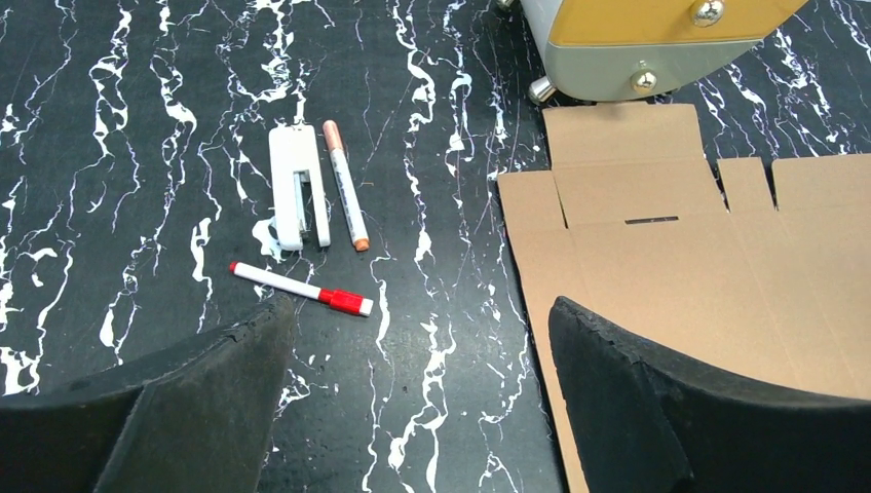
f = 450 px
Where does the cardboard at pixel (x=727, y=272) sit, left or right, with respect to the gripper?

Right

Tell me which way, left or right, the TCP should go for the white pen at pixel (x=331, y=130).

Left

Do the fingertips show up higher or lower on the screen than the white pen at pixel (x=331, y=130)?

Lower

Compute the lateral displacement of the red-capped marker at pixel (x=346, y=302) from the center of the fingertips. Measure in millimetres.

Left by 59 mm

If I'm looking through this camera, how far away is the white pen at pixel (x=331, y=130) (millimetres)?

390 mm

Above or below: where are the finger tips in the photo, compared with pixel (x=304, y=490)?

Above

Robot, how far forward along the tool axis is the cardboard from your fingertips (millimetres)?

169 mm

